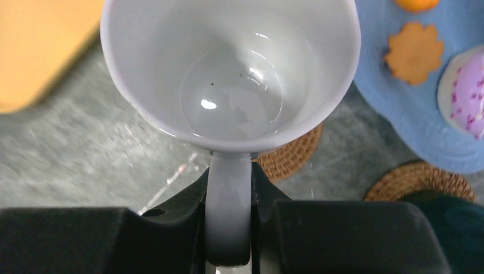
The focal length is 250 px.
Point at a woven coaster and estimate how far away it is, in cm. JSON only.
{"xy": [417, 176], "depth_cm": 20.9}
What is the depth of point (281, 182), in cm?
20.7
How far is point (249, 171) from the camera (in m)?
0.089
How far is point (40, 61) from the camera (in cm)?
17.9
